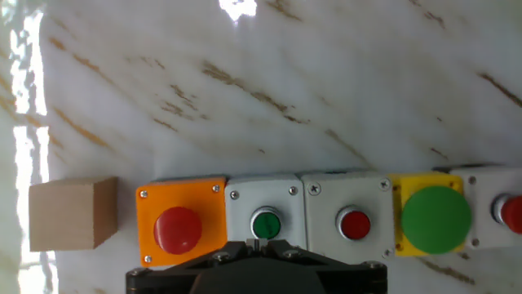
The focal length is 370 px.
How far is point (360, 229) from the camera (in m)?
0.315
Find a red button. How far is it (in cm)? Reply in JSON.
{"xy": [178, 228], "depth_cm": 31.5}
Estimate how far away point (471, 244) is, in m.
0.339
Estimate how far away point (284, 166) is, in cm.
40.1
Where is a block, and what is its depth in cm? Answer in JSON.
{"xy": [73, 211], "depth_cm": 33.8}
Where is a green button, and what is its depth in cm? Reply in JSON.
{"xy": [435, 219], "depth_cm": 32.2}
